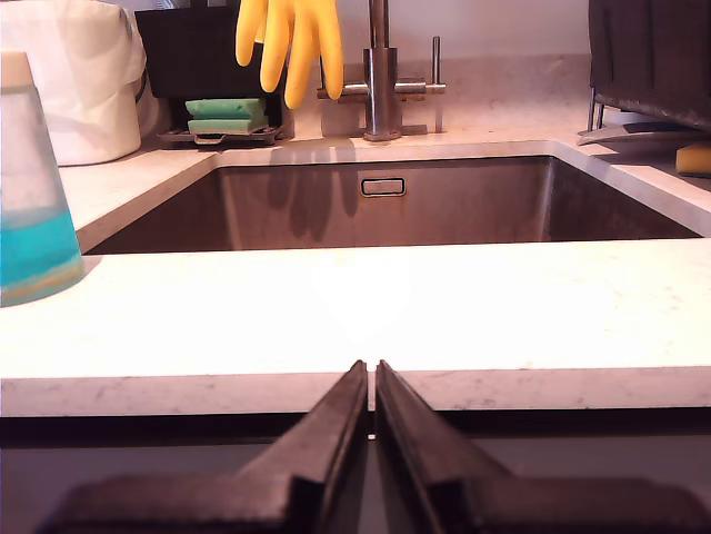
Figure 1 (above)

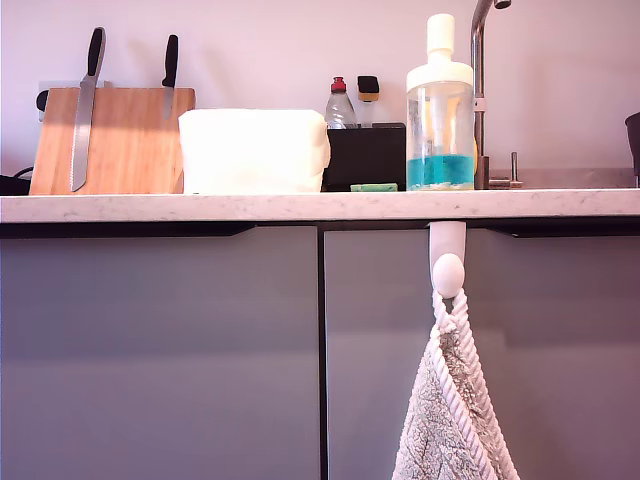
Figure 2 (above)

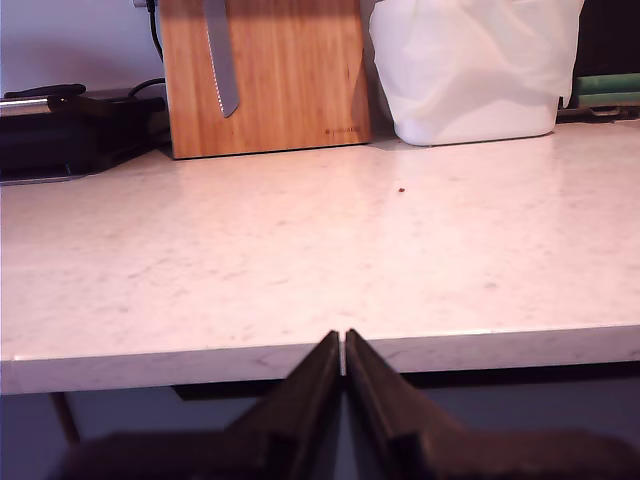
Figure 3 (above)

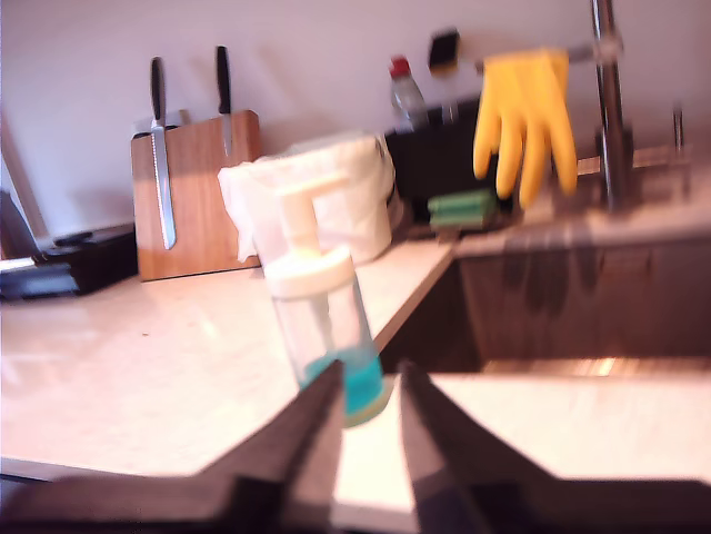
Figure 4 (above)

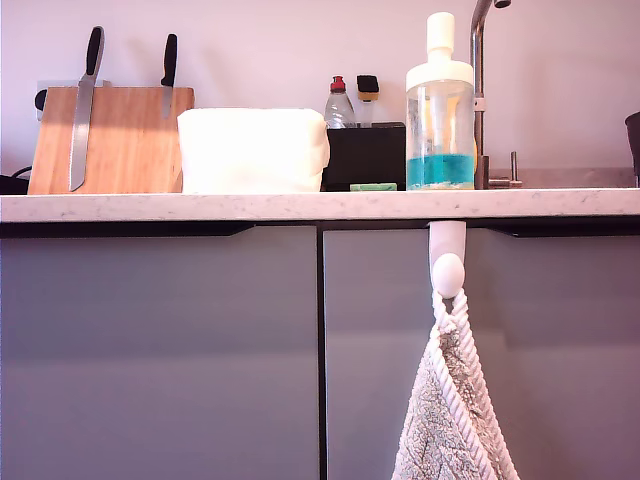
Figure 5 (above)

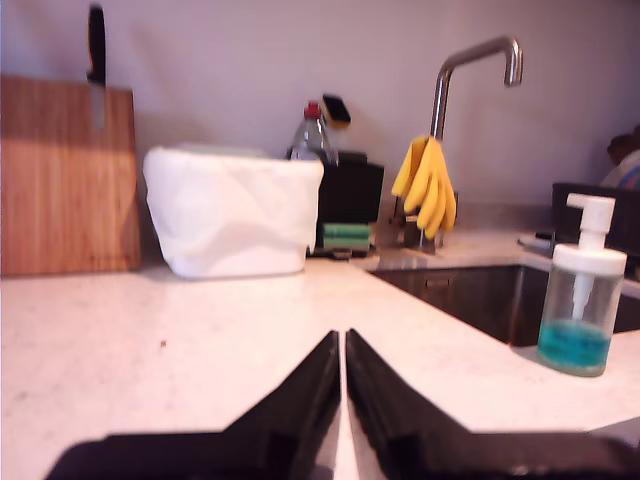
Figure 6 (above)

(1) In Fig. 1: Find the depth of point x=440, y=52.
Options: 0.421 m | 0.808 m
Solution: 0.808 m
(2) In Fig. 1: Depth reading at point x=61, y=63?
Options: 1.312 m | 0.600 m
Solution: 0.600 m
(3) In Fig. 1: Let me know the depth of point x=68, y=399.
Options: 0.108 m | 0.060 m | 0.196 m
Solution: 0.196 m
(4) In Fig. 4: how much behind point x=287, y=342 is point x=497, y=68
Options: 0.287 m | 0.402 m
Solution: 0.287 m
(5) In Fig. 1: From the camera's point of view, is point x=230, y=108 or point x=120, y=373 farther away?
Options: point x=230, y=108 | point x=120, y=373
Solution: point x=230, y=108
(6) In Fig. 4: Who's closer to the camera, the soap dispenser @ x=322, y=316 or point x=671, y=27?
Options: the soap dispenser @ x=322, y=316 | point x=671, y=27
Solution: the soap dispenser @ x=322, y=316
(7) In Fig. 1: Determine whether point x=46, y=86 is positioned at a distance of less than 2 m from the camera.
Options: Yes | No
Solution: Yes
